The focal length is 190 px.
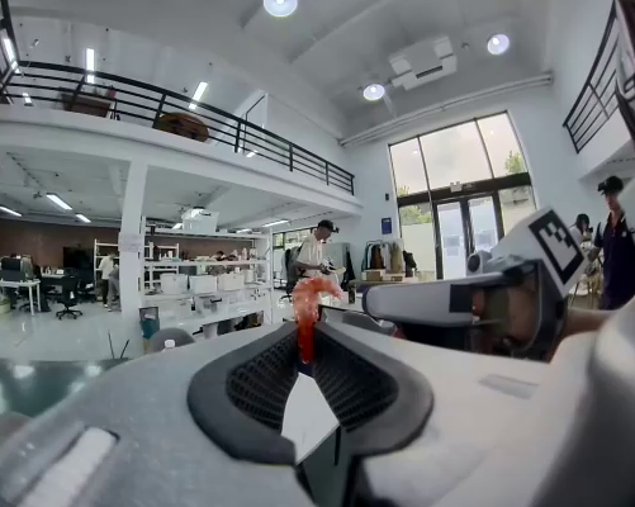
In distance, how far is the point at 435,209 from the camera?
4617mm

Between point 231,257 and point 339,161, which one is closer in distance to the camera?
point 231,257

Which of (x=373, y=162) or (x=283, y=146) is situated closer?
(x=283, y=146)

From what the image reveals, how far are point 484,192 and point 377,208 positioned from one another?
2.911 meters

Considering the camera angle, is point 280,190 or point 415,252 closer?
point 280,190

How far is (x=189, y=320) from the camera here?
93.11 inches

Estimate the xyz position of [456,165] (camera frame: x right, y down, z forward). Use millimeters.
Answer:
(3752, -2238, 4168)

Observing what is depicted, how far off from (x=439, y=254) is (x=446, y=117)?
12.129 feet

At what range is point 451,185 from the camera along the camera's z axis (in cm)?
430.3

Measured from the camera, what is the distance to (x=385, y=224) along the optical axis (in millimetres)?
5150

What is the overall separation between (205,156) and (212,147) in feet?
0.538

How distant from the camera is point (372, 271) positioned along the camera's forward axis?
14.134 ft

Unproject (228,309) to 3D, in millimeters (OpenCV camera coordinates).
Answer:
(-1396, 924, 2855)

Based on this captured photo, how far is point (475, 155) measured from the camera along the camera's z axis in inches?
150.98

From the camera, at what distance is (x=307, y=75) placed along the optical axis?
369.1cm

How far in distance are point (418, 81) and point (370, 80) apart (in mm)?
1319

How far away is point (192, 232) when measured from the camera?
225.6 centimetres

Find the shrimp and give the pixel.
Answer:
(308, 299)
